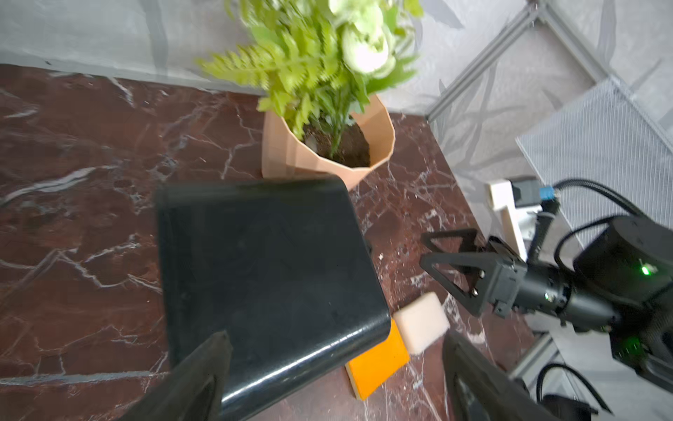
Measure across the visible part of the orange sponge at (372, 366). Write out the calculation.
Physical span ≈ 11.5 cm
Opposite edges: (352, 387), (401, 338)
Apparent span = √((401 − 352)² + (387 − 338)²) = 69 px
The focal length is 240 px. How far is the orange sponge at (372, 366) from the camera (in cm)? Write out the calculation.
Distance from the camera = focal length × physical span / apparent span = 240 × 11.5 / 69 = 40.0 cm
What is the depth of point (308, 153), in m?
0.288
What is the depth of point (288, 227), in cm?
23.1
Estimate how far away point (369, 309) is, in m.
0.236
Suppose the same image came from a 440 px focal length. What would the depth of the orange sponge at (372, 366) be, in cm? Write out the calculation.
Distance from the camera = focal length × physical span / apparent span = 440 × 11.5 / 69 = 73.3 cm
